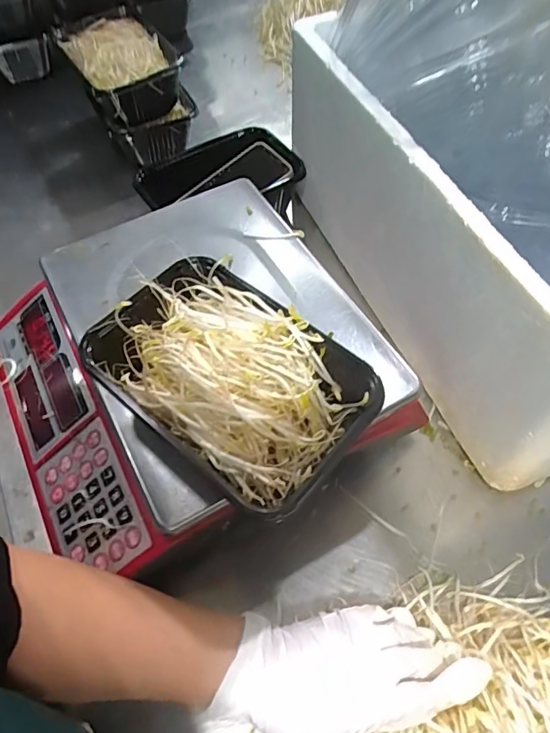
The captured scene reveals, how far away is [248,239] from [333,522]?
0.268 metres

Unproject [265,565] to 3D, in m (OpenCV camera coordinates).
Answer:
(-0.008, 0.167, 0.429)

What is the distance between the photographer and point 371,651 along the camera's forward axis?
0.332 meters

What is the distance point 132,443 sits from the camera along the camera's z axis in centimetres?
37.3

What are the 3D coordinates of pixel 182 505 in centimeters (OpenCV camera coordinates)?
(-6.3, 9.4, 34.7)

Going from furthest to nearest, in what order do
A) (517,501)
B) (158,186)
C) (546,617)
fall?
(158,186) → (517,501) → (546,617)

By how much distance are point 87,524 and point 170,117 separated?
19.95 inches

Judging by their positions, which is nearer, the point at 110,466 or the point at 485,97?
the point at 110,466

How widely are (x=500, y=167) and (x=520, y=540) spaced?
0.324 meters

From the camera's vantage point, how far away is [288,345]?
1.082 feet

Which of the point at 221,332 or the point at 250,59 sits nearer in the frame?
the point at 221,332

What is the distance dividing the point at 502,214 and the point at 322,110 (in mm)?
247

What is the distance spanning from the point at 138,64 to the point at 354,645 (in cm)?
61.5

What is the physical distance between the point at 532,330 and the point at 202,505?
24.6cm

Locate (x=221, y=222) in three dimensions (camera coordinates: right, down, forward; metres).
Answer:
(-0.052, -0.137, 0.488)

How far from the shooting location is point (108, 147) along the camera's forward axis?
70.0 centimetres

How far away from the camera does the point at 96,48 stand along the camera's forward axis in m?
0.602

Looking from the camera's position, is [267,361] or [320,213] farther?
[320,213]

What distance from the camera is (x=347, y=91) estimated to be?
0.456m

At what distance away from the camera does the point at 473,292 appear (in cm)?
38.2

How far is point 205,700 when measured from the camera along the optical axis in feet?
0.980

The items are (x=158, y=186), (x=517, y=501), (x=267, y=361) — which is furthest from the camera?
(x=158, y=186)

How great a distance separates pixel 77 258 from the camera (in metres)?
0.465
